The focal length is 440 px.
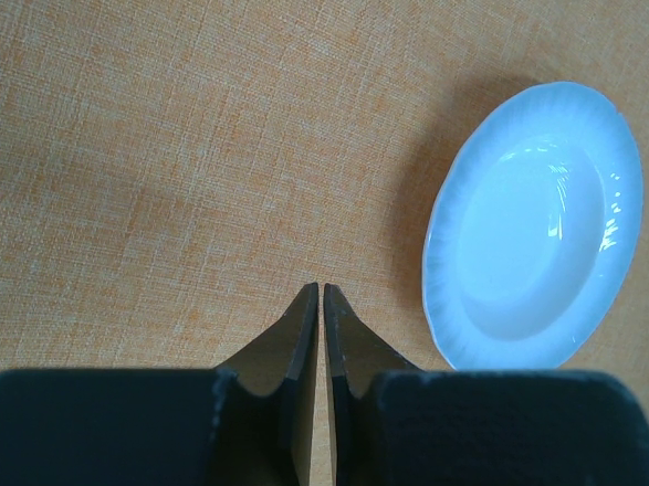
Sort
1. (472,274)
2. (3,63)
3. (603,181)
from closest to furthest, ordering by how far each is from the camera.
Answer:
1. (3,63)
2. (472,274)
3. (603,181)

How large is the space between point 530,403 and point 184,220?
20.3 centimetres

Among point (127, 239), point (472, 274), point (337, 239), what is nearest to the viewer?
point (127, 239)

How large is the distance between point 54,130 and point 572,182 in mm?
340

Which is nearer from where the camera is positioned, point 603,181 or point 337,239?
point 337,239

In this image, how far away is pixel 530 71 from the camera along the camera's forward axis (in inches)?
11.60

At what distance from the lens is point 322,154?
240 mm

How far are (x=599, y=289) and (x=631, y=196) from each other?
79 mm

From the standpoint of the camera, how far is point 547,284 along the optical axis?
1.153ft

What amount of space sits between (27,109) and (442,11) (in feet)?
0.727

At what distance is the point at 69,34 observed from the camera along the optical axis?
17.6 centimetres

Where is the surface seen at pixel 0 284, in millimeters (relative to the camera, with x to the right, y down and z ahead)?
(-140, 18, 185)

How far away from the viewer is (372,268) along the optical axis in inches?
10.79

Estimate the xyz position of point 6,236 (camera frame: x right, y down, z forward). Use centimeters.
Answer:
(-13.5, -0.3, 18.2)

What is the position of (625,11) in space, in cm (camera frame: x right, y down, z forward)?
(22.6, -17.4, 32.3)

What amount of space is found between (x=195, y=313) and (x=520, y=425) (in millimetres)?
215

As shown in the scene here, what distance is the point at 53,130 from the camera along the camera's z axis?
18.1 cm

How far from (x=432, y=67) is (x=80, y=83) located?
0.189 meters

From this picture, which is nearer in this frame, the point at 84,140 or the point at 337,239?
the point at 84,140

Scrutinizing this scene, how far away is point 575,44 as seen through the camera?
1.010ft

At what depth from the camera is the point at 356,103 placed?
242 millimetres

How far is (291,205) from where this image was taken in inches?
9.39
